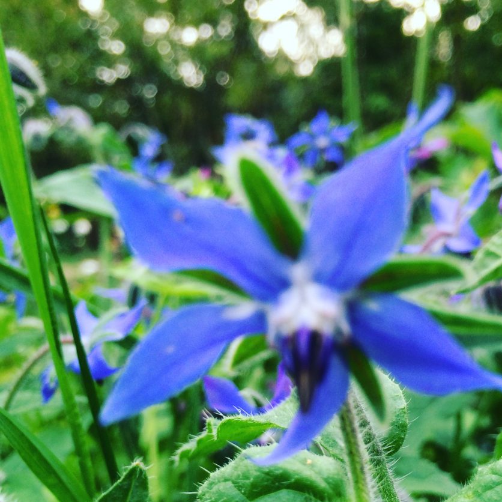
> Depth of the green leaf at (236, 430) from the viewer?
Somewhere near 8.7 cm.
